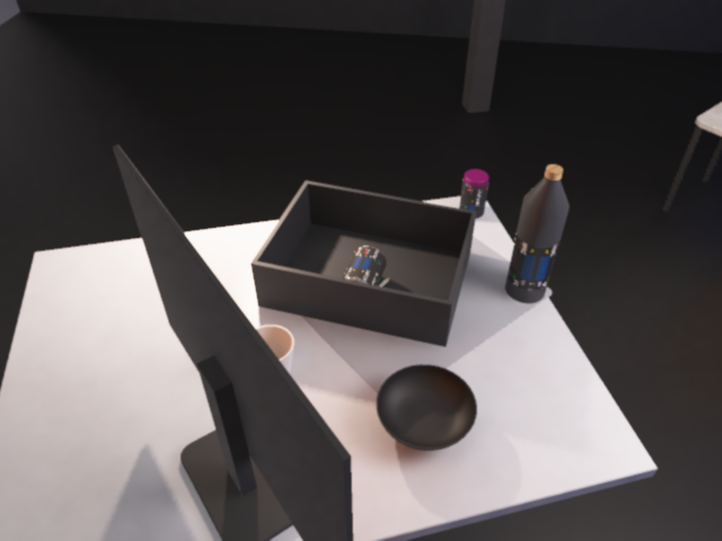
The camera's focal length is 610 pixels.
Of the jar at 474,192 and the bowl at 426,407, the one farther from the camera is the jar.
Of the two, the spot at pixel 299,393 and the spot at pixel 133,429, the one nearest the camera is the spot at pixel 299,393.
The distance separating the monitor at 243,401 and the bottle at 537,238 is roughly 66 cm.
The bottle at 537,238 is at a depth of 116 cm.
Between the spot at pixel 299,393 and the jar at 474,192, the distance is 99 cm.
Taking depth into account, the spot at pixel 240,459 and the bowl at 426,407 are 35 cm apart.
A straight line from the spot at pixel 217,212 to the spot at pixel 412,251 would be 152 cm long.
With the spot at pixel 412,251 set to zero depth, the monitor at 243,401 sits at -62 cm.
